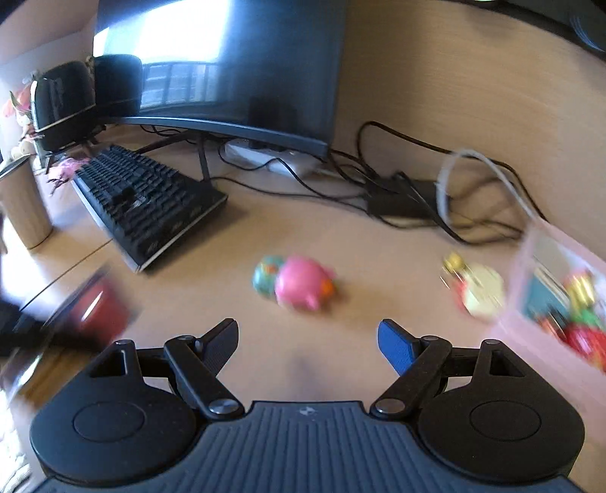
1. How far does the dark monitor at (242, 68) lie from the point of view of this shot? Round it.
That's 29 centimeters.
2. Need to know the nearer one: pixel (141, 56) or pixel (266, 386).
pixel (266, 386)
3. Which object has the greater depth, pixel (292, 96) or pixel (483, 371)?
Pixel (292, 96), it's more distant.
4. Camera-to-small black adapter range? Round it.
It's roughly 35 centimeters from the lens.
